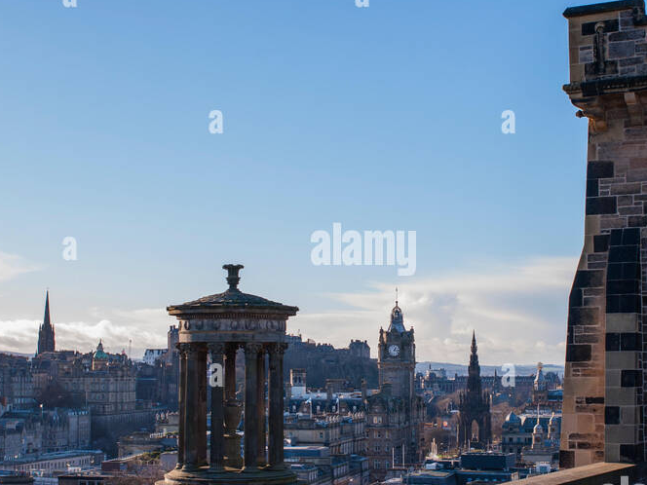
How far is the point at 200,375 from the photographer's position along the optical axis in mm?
23079

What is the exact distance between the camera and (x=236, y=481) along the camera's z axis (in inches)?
880

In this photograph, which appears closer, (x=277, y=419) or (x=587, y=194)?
(x=587, y=194)

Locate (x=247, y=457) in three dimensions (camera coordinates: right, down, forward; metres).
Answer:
(-1.70, 4.78, 23.45)

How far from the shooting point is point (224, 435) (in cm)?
2480

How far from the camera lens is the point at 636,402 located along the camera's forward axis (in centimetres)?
1555

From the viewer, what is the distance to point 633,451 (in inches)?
607

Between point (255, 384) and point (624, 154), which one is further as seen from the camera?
point (255, 384)

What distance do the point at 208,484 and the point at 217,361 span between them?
9.30 feet

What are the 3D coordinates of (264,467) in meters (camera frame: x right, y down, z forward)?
(-1.33, 5.09, 23.76)

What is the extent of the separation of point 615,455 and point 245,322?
381 inches

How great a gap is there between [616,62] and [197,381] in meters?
11.4

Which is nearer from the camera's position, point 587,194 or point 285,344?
point 587,194

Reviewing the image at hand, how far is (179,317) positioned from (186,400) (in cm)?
190

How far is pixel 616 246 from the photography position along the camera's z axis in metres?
16.2

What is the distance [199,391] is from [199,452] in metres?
1.49

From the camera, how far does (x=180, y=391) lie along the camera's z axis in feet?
75.6

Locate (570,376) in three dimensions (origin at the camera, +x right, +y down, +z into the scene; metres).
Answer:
(3.95, 2.14, 16.75)

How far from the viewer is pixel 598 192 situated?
1655 centimetres

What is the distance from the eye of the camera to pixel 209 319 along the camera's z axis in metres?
22.9

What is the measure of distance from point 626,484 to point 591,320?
3.05 meters
